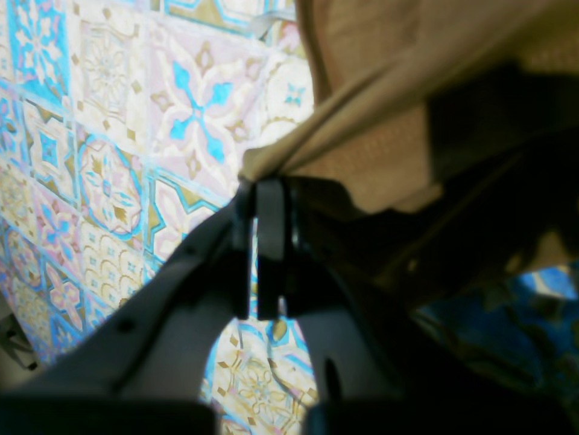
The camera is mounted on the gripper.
lens-to-surface at <87, 112> distance: 25.2cm
depth reading for the surface at <296, 409>: 23.4cm
range the surface at <126, 331> to the surface at <499, 335>: 16.1cm
closer one (the surface at <499, 335>, the surface at <126, 331>): the surface at <126, 331>
